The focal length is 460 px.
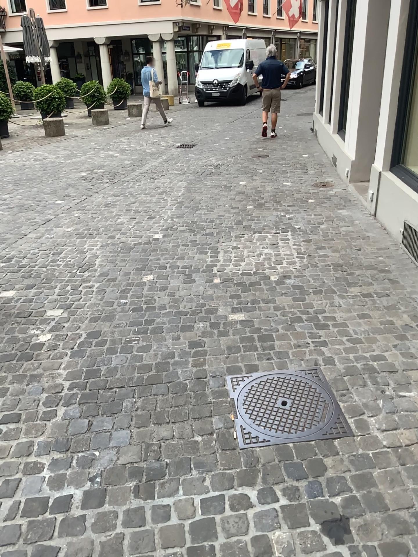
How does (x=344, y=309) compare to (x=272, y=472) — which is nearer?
(x=272, y=472)

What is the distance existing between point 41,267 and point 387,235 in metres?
3.15

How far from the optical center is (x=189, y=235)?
15.2 feet

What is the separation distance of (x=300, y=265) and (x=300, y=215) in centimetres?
125

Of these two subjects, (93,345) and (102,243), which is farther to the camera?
(102,243)

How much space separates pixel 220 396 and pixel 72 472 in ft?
2.60

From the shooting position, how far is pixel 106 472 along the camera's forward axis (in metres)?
1.98

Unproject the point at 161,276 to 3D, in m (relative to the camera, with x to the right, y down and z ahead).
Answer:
(-0.39, 0.03, 3.81)

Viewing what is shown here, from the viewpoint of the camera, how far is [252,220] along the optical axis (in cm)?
488

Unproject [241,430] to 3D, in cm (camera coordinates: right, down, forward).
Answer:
(16, 73, 214)

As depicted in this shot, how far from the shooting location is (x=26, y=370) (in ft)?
8.85

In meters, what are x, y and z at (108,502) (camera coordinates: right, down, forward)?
(-0.39, 0.91, 1.83)

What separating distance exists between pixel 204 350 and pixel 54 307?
131 cm

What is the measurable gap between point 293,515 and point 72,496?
0.88 meters

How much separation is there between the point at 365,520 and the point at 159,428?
0.97 m

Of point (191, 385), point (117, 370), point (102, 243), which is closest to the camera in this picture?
point (191, 385)

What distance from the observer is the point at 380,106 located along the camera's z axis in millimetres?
4457

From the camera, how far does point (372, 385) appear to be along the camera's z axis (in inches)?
93.3

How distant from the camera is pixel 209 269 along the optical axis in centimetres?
385

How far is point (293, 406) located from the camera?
2.27 m

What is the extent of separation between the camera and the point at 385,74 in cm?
431

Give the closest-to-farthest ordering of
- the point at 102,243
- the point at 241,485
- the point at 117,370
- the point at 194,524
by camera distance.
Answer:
the point at 194,524 → the point at 241,485 → the point at 117,370 → the point at 102,243

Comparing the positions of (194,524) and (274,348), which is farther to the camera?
(274,348)
